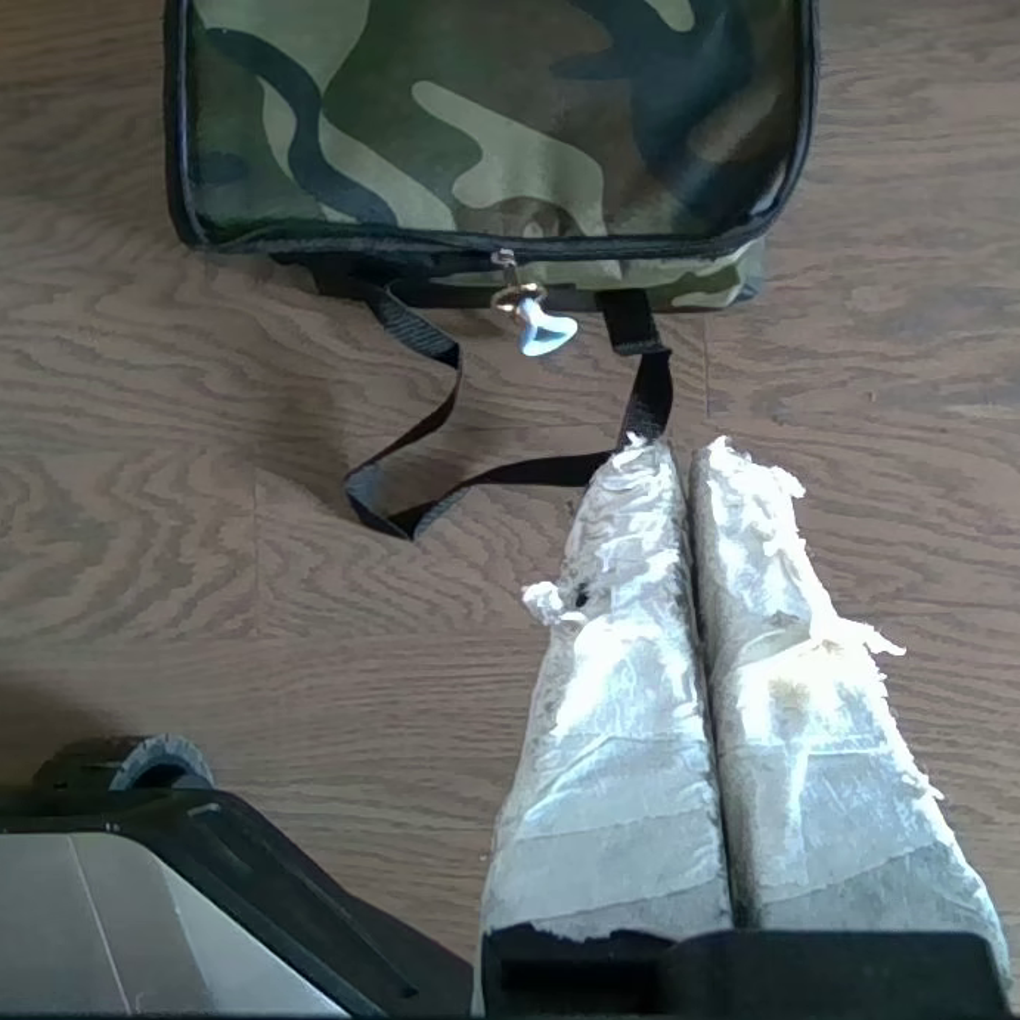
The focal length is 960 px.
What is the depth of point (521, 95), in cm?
46.0
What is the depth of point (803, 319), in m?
0.603
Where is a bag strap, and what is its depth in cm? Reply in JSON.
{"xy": [402, 521], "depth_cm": 61.7}
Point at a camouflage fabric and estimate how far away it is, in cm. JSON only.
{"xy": [527, 120], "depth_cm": 46.0}
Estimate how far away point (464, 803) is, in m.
0.610
